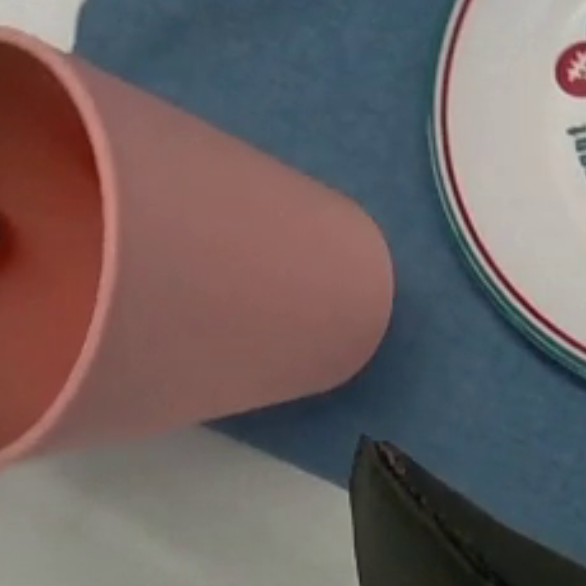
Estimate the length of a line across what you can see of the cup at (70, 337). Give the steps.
Actual size ≈ 8.2 cm
Edge pixels: (7, 462), (186, 113)
Apparent size = √((186 - 7)² + (462 - 113)²) = 392 px
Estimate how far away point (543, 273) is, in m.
0.323
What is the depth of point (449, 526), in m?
0.109
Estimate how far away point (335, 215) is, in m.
0.267
